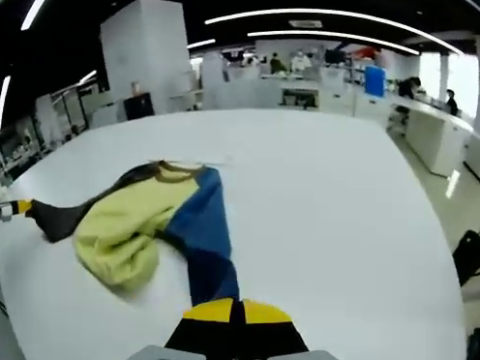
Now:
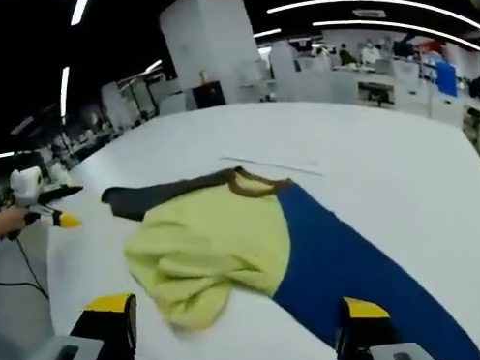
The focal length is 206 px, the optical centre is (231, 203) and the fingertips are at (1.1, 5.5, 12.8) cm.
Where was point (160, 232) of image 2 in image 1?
[100, 218]
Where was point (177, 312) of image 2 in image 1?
[121, 271]
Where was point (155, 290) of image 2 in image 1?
[99, 262]
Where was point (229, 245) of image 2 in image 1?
[156, 216]
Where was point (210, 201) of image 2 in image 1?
[141, 191]
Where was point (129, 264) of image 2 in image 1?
[76, 249]
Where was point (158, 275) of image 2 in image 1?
[100, 249]
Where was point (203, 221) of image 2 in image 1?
[135, 204]
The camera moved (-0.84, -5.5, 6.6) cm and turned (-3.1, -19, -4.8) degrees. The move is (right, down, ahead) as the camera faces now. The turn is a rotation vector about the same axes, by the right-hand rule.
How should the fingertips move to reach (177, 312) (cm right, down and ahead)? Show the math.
Same point in image 1: (121, 271)
Lens distortion: too large to triangulate
Depth by eye ≈ 19.3 cm
Right of the camera ≈ -5.7 cm
Down from the camera ≈ 11.6 cm
Offset = (right, down, depth) - fingertips = (-5.7, 11.6, 19.3) - (1.1, 5.5, 12.8) = (-6.8, 6.1, 6.5) cm
Would the fingertips close on that exact spot? no
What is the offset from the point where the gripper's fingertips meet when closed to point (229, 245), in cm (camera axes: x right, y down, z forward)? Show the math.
Same point in image 1: (156, 216)
Lens distortion: small
Corrected for the turn = (156, 216) rotated by (3.1, 19, 4.8) degrees = (227, 201)
Disparity in y = 201 - 245 = -44 px
Pixels from centre = 201 - 203 = -2 px
Depth = (focal length * move down - pixels from centre * move ahead) / disparity = (206 * (-5.5) - (-2) * 6.6) / (-44) = (-1133 - (-13.2)) / (-44) = -1119.8 / (-44) = 25.4 cm
Right of the camera = (x - centre x) * depth / focal length = (229 - 231) * 25.4 / 206 = -0.2 cm
Down from the camera = (y - centre y) * depth / focal length = (245 - 203) * 25.4 / 206 = 5.2 cm
Offset = (right, down, depth) - fingertips = (-0.2, 5.2, 25.4) - (1.1, 5.5, 12.8) = (-1.3, -0.3, 12.6) cm
Would the fingertips close on that exact spot? no
